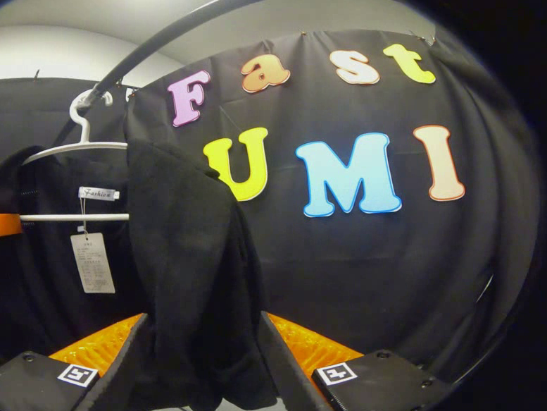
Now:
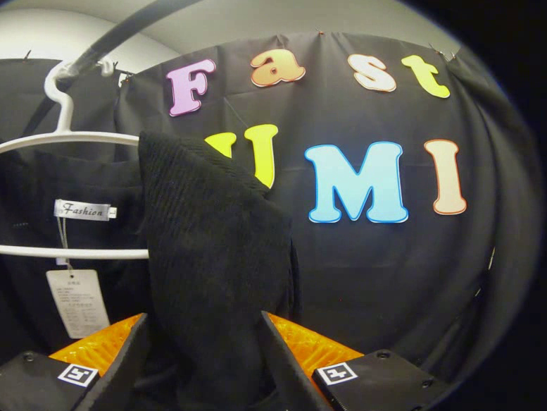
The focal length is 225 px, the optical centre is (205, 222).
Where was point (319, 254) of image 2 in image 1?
[315, 243]
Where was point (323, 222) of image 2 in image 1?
[318, 216]
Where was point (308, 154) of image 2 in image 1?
[299, 151]
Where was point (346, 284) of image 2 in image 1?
[343, 271]
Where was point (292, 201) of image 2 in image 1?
[286, 198]
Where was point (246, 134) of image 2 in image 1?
[240, 138]
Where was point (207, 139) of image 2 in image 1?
[206, 146]
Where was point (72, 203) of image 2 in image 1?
[90, 188]
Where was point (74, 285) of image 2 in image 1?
[88, 246]
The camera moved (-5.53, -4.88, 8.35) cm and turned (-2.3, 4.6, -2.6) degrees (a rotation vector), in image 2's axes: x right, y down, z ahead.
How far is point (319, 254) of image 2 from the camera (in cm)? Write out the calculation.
Match in image 1: (315, 243)
Lens distortion: too large to triangulate
Estimated depth: about 69.7 cm
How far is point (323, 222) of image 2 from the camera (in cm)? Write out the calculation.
Match in image 1: (318, 216)
Lens distortion: too large to triangulate
Estimated depth: about 69.5 cm
